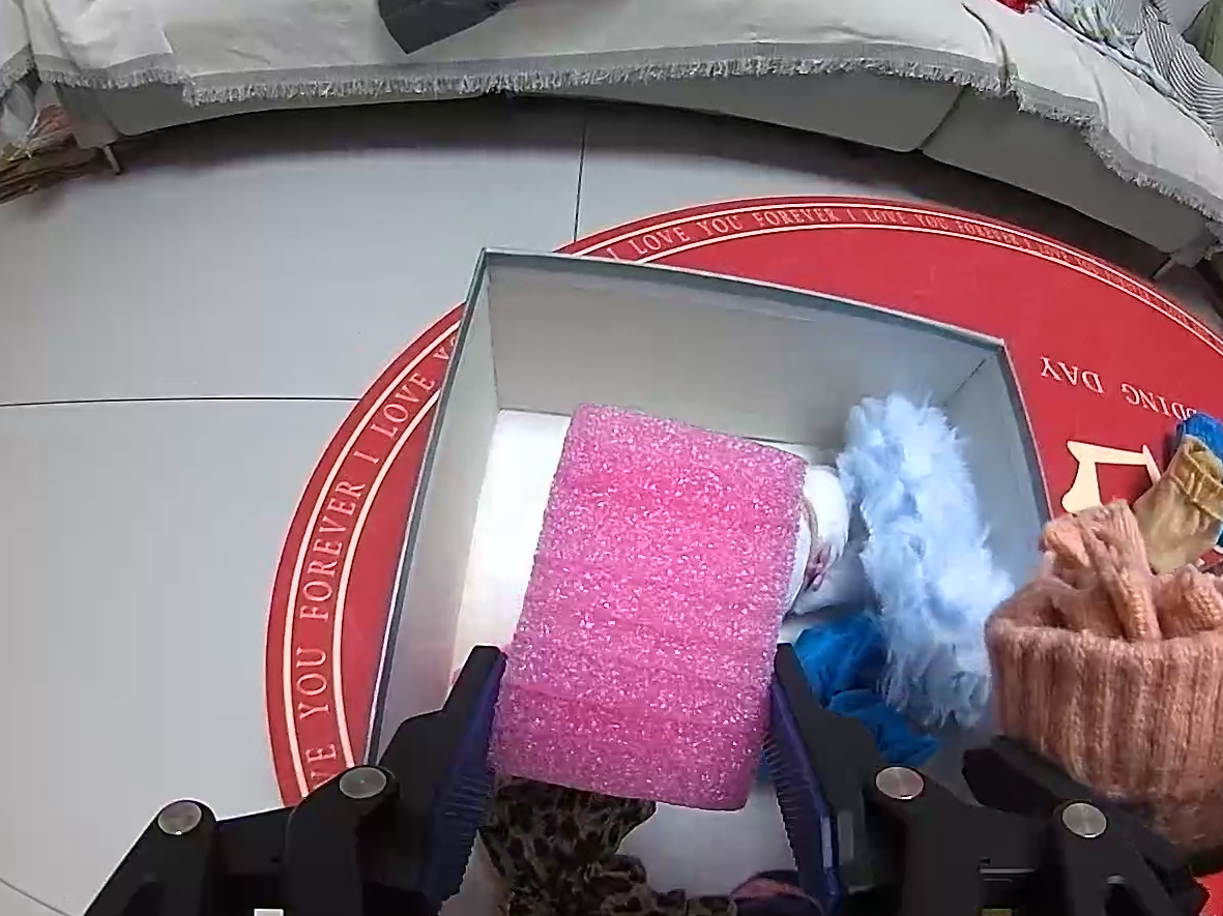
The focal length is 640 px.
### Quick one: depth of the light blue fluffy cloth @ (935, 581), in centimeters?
18.7 cm

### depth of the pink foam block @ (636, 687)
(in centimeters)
10.2 cm

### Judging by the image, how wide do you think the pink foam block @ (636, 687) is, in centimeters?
4.3 cm

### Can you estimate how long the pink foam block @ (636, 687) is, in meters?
0.066 m

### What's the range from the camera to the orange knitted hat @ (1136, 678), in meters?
0.078 m

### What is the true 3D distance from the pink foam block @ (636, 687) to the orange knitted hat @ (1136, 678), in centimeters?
8.5 cm

